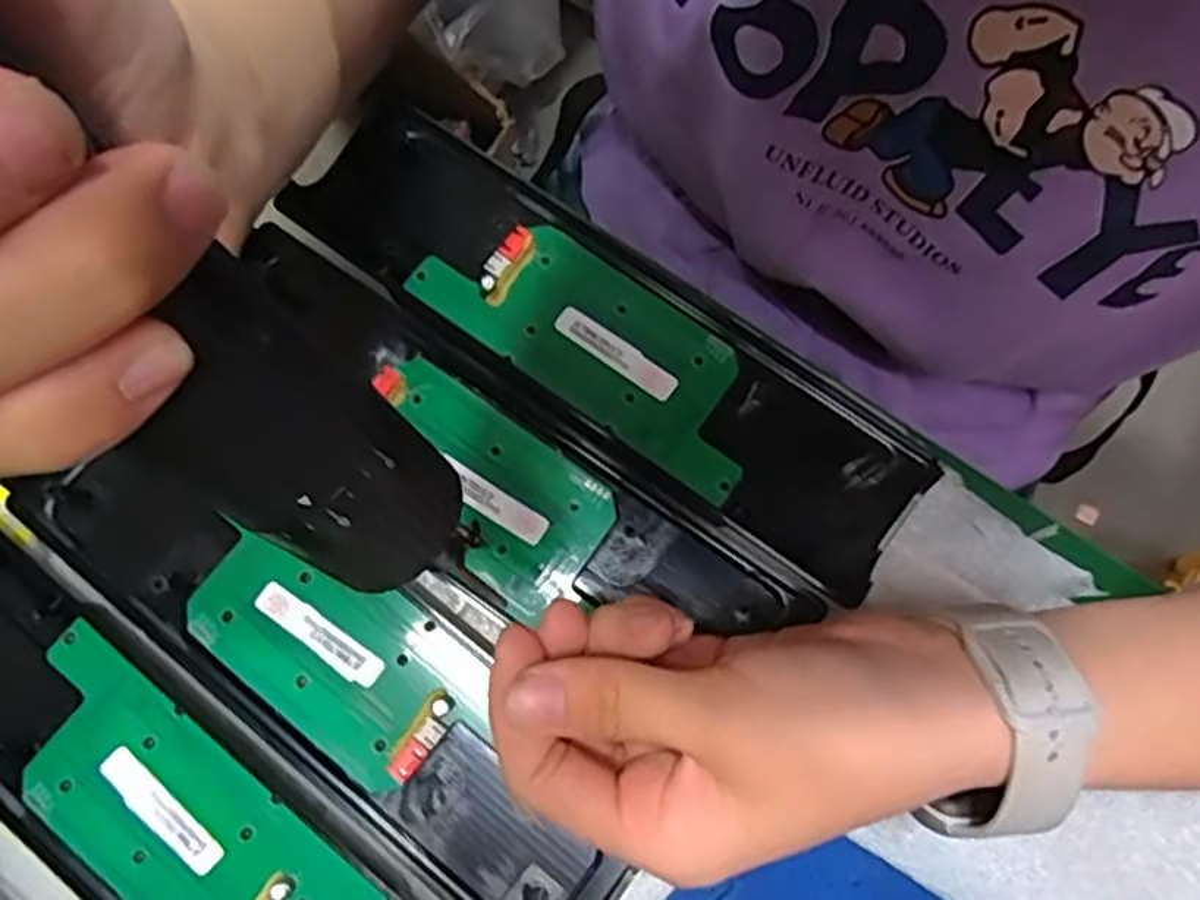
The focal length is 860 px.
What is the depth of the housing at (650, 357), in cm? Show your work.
Edge pixels: (283, 190), (869, 588)
True size ≈ 26.0 cm
Size in the image = √((869 − 283)² + (588 − 190)²) = 708 px
Depth = focal length × true size / size in the image = 860 × 26.0 / 708 = 31.6 cm
